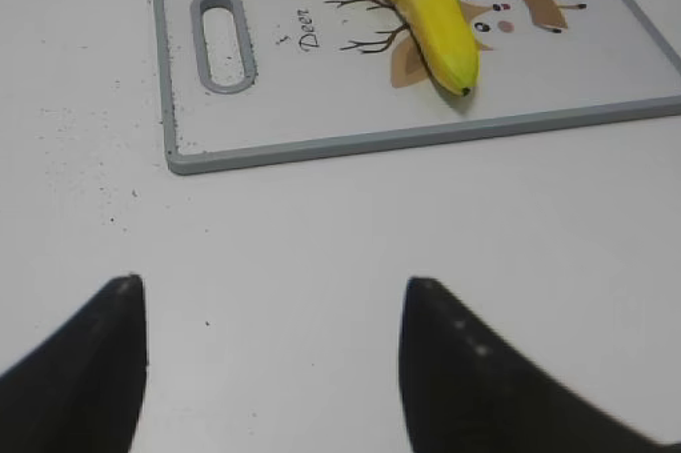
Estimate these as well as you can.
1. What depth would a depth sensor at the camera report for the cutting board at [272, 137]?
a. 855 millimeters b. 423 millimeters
b.
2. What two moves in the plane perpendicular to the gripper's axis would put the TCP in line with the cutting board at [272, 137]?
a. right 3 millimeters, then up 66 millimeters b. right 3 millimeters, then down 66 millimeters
b.
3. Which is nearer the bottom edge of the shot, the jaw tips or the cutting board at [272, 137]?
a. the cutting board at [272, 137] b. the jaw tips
b.
